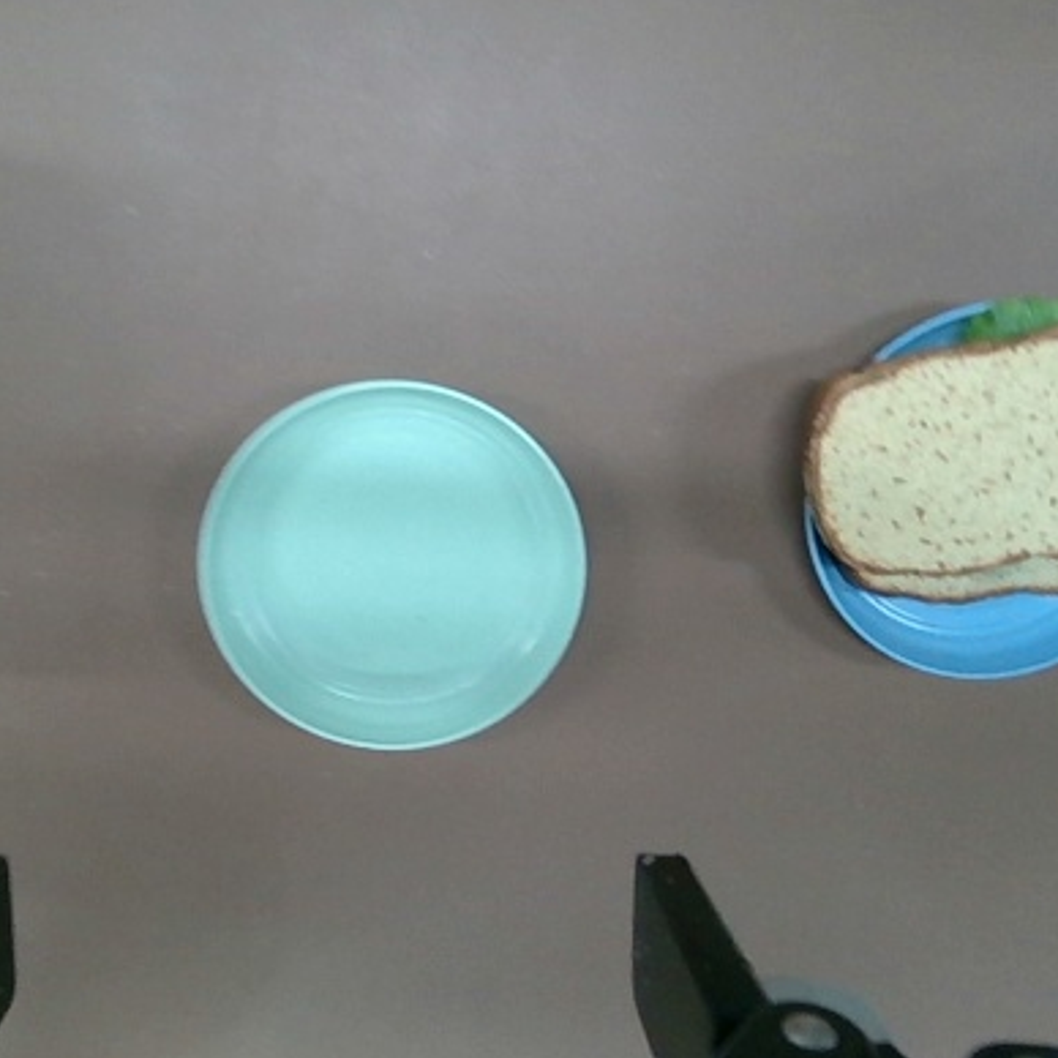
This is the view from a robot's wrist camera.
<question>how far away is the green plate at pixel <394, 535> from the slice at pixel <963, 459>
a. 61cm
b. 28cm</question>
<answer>b</answer>
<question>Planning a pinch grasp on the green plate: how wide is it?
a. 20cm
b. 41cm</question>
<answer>a</answer>
